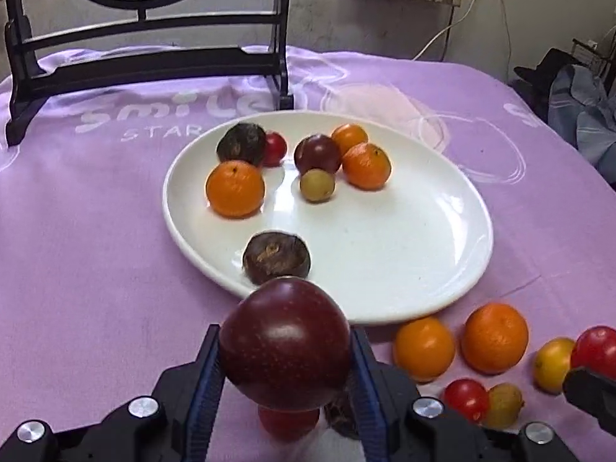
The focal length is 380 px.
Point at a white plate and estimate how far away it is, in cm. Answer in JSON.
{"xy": [414, 256], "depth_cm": 27.7}
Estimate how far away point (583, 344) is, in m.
0.117
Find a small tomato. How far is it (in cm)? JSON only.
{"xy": [466, 399], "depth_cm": 17.9}
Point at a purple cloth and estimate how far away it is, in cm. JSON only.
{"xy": [11, 268], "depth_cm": 23.8}
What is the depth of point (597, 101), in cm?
86.2
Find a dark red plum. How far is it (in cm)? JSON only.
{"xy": [287, 343], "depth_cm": 9.5}
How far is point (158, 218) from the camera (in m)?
0.293
